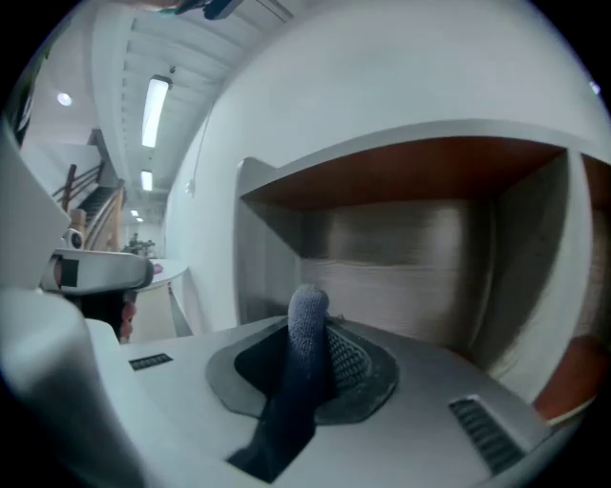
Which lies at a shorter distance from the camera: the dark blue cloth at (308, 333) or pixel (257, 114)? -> The dark blue cloth at (308, 333)
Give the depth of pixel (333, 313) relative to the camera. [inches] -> Approx. 9.1 inches
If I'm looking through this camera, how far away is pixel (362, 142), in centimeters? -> Approx. 7.8 centimeters
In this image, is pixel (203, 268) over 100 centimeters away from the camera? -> Nope
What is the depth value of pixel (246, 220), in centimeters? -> Approx. 17.6 centimeters
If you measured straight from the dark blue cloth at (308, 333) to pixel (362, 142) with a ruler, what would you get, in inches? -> Approx. 5.0 inches
